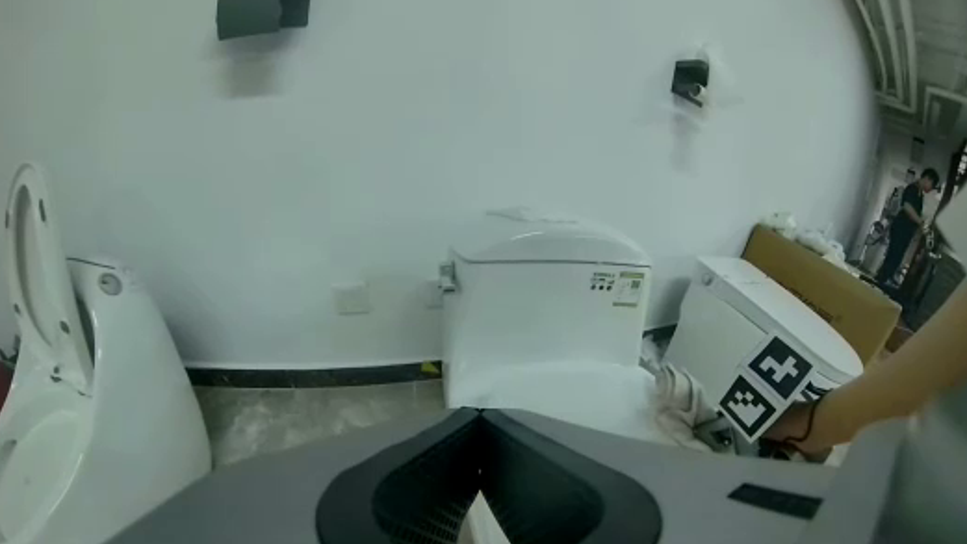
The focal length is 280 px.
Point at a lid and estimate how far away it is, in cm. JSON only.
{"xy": [505, 236], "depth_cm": 44.6}
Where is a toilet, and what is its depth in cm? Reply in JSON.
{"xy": [542, 297], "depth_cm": 48.4}
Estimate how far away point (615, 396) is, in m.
0.396
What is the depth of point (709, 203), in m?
0.957
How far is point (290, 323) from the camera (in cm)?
73.4
